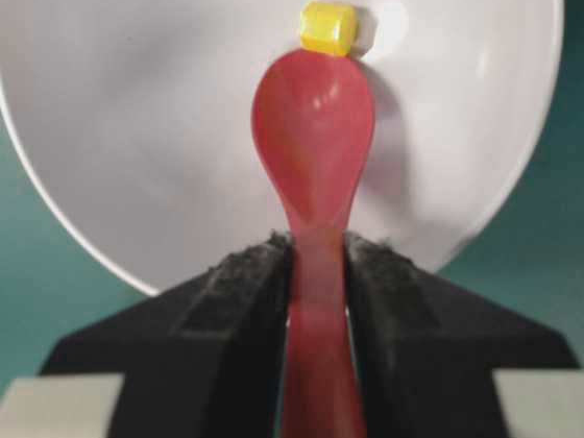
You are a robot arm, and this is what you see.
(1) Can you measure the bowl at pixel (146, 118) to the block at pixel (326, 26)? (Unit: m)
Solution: 0.064
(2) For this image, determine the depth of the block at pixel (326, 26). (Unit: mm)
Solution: 201
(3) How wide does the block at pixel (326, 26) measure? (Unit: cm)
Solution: 1.9
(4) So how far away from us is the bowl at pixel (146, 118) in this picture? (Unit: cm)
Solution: 21.6
